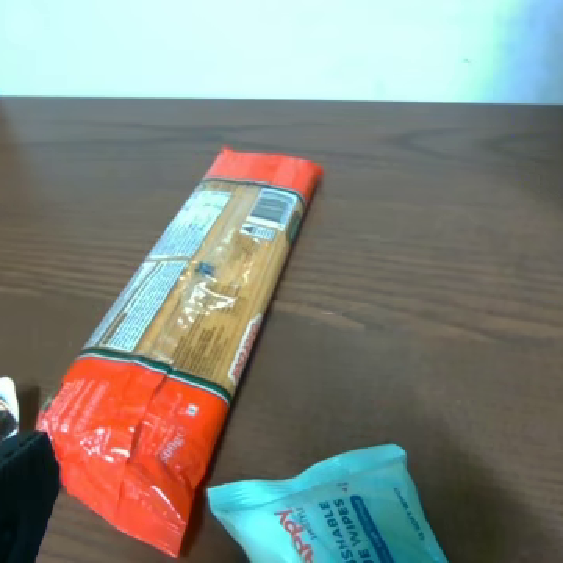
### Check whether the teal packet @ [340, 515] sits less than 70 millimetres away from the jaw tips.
No.

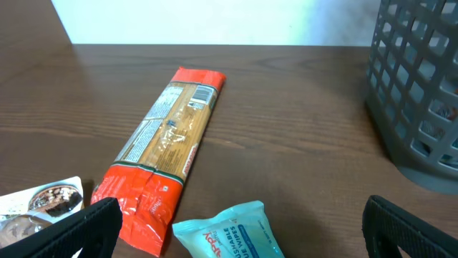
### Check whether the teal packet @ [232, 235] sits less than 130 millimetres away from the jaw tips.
Yes.

